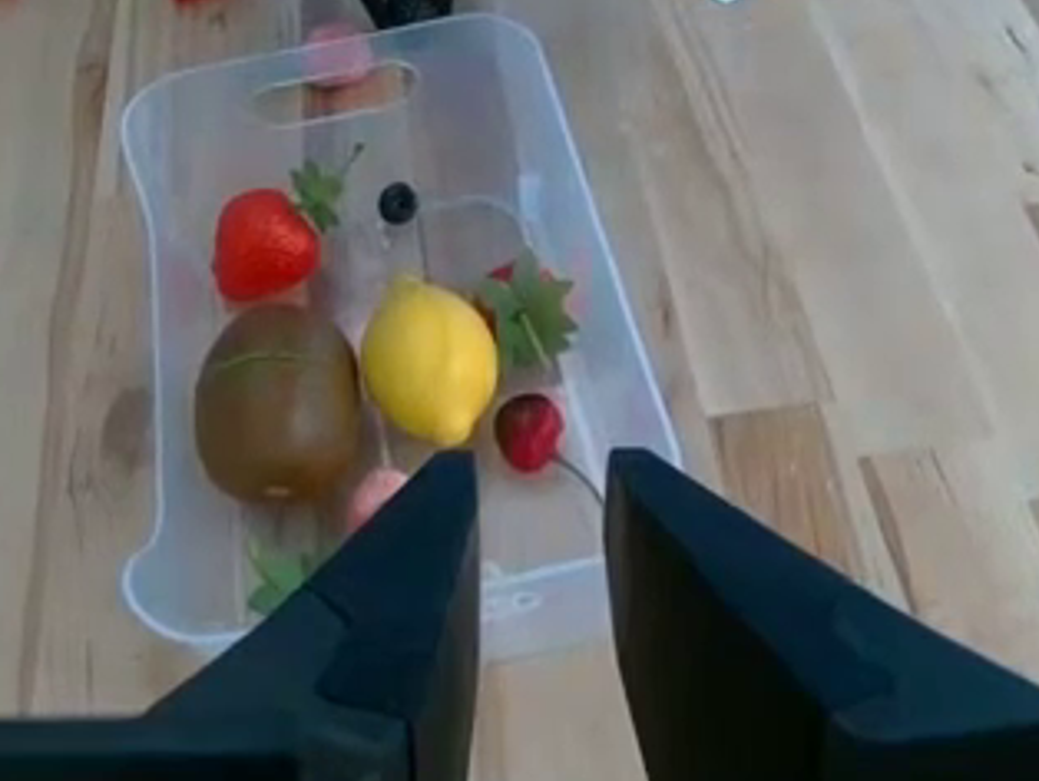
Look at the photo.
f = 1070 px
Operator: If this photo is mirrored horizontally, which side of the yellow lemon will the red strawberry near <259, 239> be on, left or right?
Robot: right
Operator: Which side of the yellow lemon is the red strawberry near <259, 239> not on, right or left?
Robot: right
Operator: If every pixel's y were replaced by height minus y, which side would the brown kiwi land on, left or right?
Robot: left
